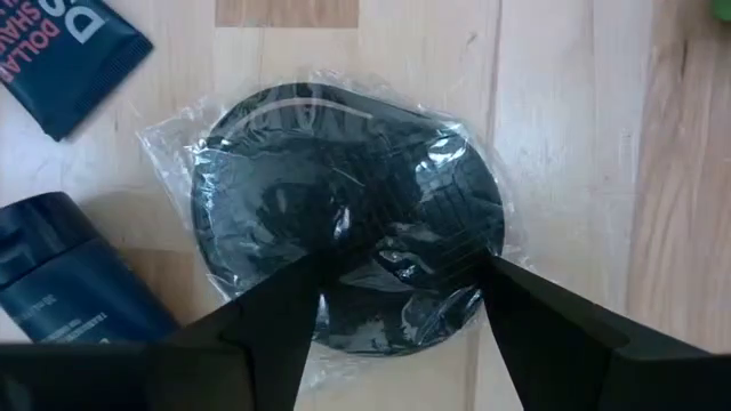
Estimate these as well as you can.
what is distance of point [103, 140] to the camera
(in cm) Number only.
12
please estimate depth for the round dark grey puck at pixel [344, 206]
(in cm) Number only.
11
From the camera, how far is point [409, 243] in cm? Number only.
11
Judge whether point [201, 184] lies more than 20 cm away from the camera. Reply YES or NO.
NO.
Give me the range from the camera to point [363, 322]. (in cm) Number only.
11
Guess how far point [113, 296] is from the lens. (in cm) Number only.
11
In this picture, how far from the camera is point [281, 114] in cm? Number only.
11
